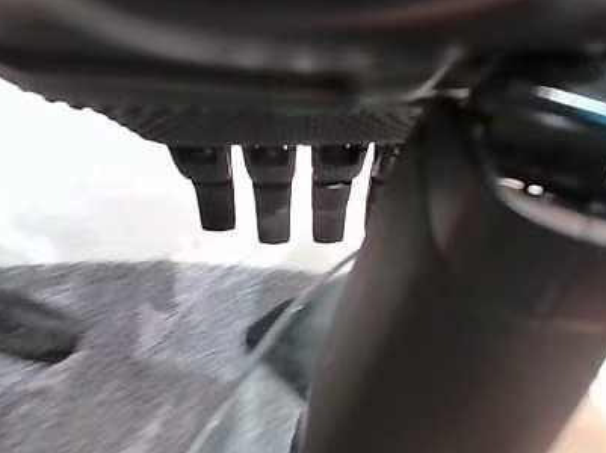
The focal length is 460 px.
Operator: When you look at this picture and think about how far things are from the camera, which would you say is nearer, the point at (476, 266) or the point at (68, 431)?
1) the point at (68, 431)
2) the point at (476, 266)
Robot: 2) the point at (476, 266)
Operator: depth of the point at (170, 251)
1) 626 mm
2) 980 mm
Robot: 1) 626 mm
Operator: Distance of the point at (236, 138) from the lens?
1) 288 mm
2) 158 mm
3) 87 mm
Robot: 3) 87 mm
